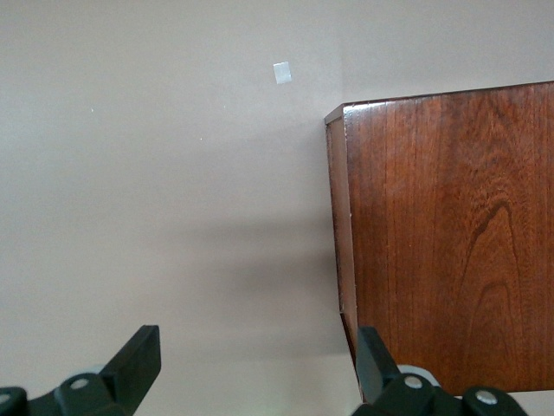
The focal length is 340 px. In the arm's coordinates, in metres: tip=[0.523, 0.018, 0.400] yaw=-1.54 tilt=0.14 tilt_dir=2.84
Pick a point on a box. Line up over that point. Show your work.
Box: pixel (450, 225)
Going straight down, the gripper lands at: (284, 194)
Error right in the image ≈ 0.181 m
Error up in the image ≈ 0.000 m
Image right, in the arm's axes = (cos(yaw), sin(yaw)) = (cos(-1.54), sin(-1.54)) = (0.031, -1.000)
Image up, in the arm's axes = (-sin(yaw), cos(yaw)) = (1.000, 0.031)
Move = error right × image right + error up × image up = 0.181 × (0.031, -1.000) + 0.000 × (1.000, 0.031) = (0.006, -0.181) m
Goal = tip + move = (0.523, 0.018) + (0.006, -0.181) = (0.529, -0.163) m
Distance to move = √(0.006² + (-0.181)²) = 0.181 m
Already lined up (within 0.02 m)? 0.181 ≥ 0.02, so no
